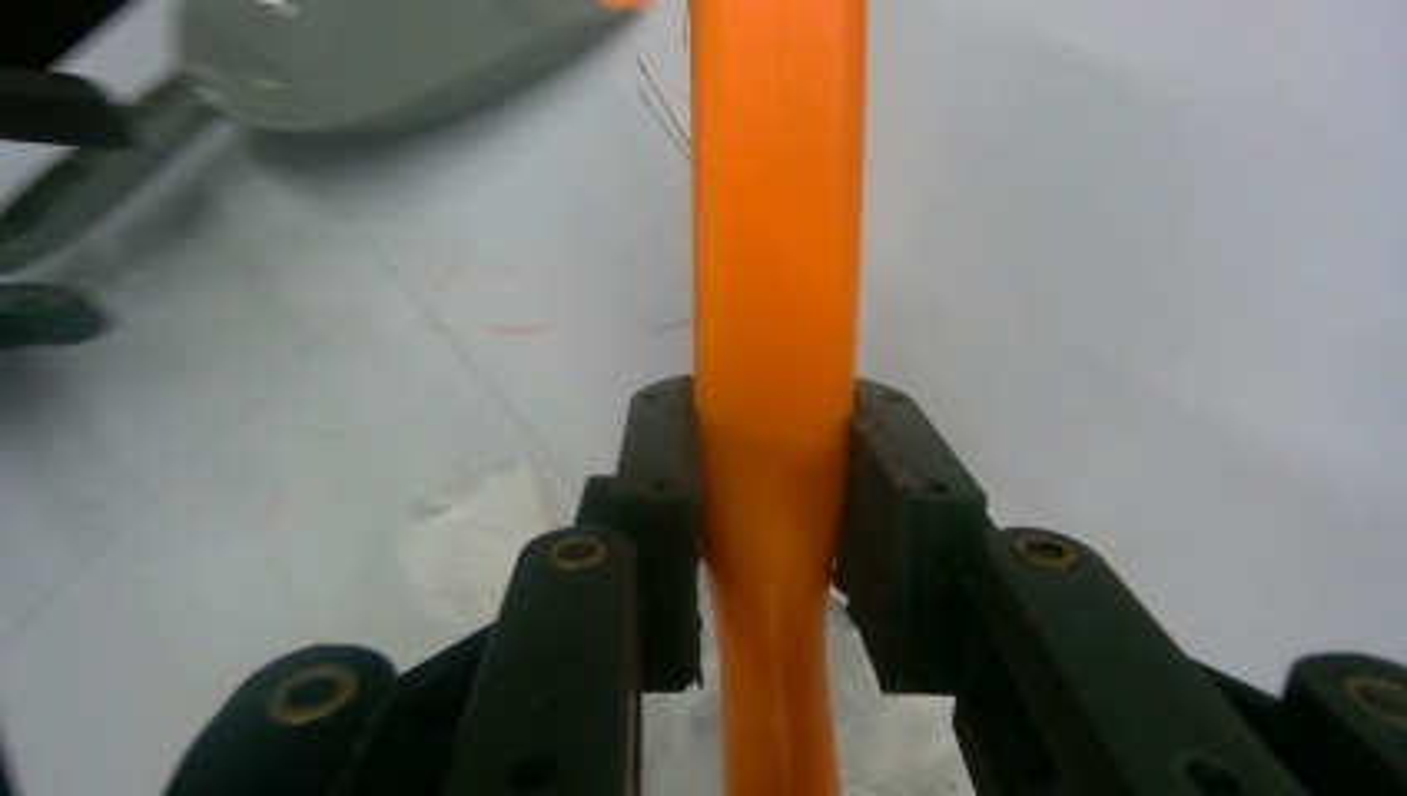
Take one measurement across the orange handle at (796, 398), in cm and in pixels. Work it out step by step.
True size ~ 2.0 cm
Edge pixels: (698, 398), (851, 398)
Size in the image = 851 - 698 = 153 px
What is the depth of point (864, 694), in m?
0.177
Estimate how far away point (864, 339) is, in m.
0.206
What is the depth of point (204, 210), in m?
0.295
